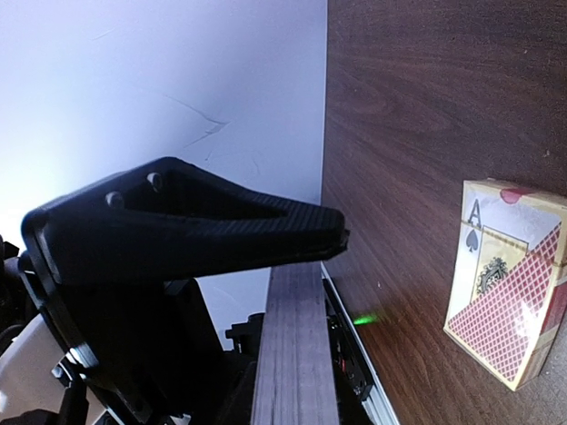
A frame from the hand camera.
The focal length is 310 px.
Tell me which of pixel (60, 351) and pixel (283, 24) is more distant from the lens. pixel (283, 24)
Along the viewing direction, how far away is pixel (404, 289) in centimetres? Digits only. 24.6
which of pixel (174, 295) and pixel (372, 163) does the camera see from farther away pixel (372, 163)
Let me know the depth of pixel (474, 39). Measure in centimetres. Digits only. 13.1
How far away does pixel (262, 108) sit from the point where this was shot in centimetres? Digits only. 43.5
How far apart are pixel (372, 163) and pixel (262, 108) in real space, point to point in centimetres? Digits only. 21.4
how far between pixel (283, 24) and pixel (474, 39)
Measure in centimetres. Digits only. 31.1
